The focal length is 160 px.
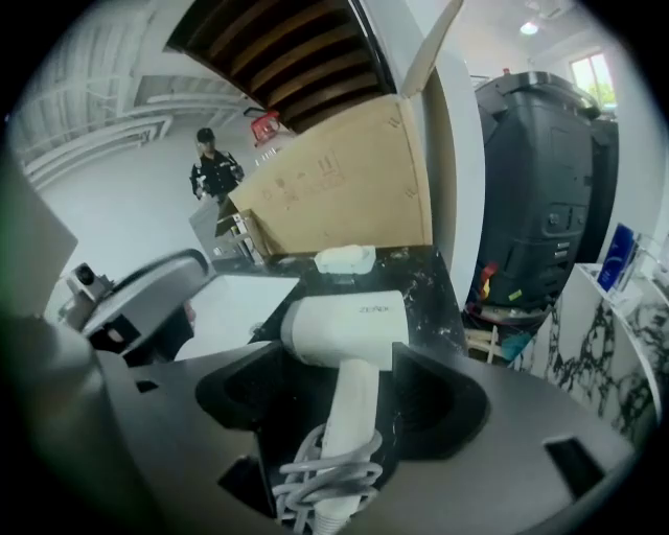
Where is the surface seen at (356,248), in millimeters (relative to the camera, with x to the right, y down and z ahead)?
(45, -37, 331)

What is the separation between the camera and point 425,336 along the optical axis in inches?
6.28

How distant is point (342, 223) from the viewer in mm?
360

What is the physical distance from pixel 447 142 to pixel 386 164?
35.9cm

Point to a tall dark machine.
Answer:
[543,188]

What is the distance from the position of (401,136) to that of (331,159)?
13.0 centimetres

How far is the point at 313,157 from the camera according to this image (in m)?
0.271

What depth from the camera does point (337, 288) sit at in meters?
0.286

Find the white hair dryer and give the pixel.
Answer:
(344,328)

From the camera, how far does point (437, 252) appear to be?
0.292 metres

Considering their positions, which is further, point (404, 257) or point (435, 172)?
point (435, 172)

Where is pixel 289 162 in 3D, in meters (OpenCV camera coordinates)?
(-0.099, -0.219, 0.293)

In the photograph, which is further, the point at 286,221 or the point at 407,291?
the point at 286,221

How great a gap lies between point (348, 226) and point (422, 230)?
0.538 ft

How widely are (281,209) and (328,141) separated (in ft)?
0.689

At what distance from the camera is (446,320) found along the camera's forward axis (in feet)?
0.551

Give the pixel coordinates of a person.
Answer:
[214, 172]

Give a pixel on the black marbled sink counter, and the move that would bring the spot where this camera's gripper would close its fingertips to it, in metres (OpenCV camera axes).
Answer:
[424, 277], offset (0.156, -0.034, 0.138)

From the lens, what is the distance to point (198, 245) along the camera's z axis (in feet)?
3.306

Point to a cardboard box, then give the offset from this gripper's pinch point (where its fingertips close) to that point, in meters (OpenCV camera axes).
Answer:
(336, 188), offset (0.008, -0.211, 0.199)

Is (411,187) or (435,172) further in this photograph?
(435,172)

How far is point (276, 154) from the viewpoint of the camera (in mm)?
287
